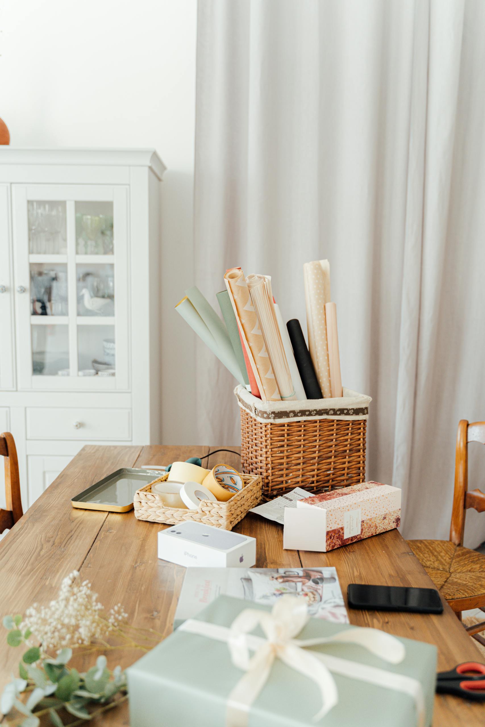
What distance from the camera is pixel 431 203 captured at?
2328mm

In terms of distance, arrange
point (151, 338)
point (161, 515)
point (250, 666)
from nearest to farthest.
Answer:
point (250, 666)
point (161, 515)
point (151, 338)

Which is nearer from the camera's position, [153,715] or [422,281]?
[153,715]

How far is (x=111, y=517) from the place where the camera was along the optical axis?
1.07m

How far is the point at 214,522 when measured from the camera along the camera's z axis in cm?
98

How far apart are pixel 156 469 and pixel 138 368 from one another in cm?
91

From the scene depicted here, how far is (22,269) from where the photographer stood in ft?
7.06

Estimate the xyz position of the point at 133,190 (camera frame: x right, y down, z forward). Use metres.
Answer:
(-0.40, -0.64, 2.11)

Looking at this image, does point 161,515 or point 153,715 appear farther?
point 161,515

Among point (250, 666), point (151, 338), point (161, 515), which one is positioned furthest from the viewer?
point (151, 338)

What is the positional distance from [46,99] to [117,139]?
0.34 meters

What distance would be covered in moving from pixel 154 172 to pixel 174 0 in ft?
2.64

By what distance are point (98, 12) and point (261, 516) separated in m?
2.31

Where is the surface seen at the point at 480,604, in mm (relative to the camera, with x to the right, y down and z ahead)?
(550, 557, 1322)

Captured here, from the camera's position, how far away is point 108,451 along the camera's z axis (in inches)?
59.7

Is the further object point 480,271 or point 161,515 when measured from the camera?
point 480,271

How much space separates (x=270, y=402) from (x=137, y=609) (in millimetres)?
490

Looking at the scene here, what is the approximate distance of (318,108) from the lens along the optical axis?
7.61ft

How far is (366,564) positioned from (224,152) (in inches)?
72.9

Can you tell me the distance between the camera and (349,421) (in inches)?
47.1

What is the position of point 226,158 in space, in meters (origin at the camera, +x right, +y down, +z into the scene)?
(-0.07, -0.83, 2.32)

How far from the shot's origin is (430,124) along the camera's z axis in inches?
91.3

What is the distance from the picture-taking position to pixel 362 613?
0.74 metres
